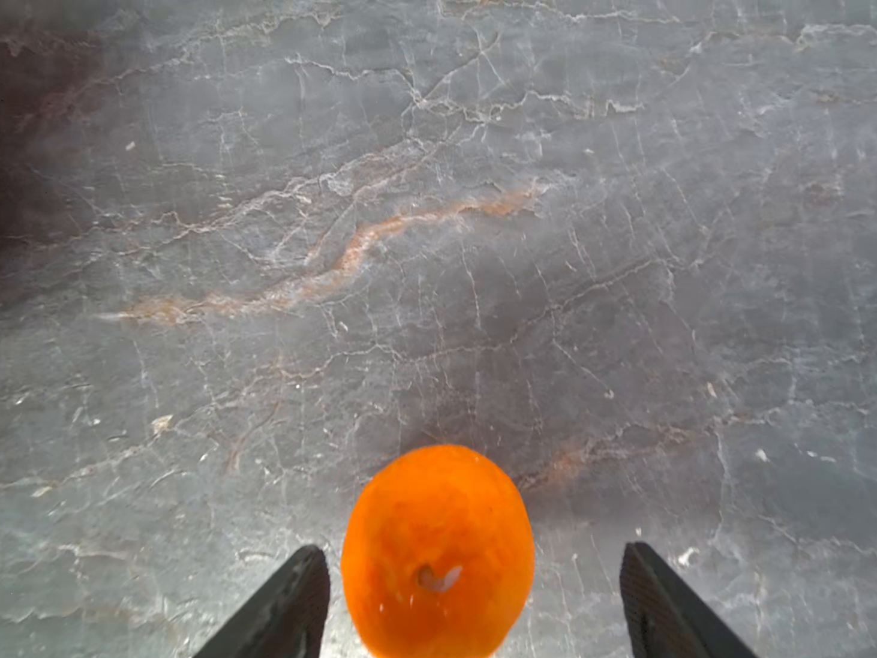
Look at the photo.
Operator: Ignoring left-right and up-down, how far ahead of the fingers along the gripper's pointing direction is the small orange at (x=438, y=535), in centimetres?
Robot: About 1.4 centimetres.
